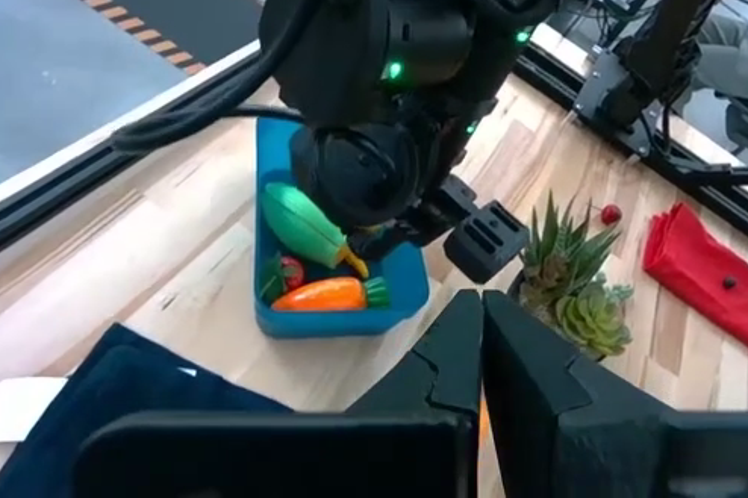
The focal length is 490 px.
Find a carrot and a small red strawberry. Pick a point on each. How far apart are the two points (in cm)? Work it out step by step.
Carrot: pixel (335, 294), depth: about 37.4 cm
Small red strawberry: pixel (610, 215), depth: about 60.2 cm
Gap across the image: about 29.5 cm
Depth gap = 60.2 - 37.4 = 22.8 cm
Total distance = sqrt(gap across the image^2 + depth gap^2) = sqrt(29.5^2 + 22.8^2) = 37.3 cm
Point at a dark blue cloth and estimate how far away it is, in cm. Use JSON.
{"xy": [129, 379], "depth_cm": 31.7}
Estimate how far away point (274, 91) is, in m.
0.51
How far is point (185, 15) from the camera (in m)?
1.73
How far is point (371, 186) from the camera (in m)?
0.25
